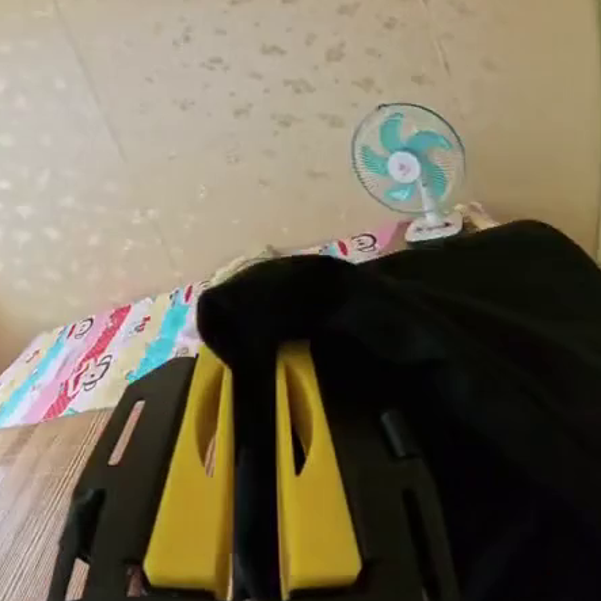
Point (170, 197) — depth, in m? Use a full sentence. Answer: The distance from the camera to point (170, 197) comes out to 1.53 m.
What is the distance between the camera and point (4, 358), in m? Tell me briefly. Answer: Judging by eye, point (4, 358) is 1.78 m from the camera.
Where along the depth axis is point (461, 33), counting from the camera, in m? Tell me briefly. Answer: The distance from the camera to point (461, 33) is 1.29 m.
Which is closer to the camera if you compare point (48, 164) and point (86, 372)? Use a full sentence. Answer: Of point (48, 164) and point (86, 372), nearest the camera position is point (86, 372).
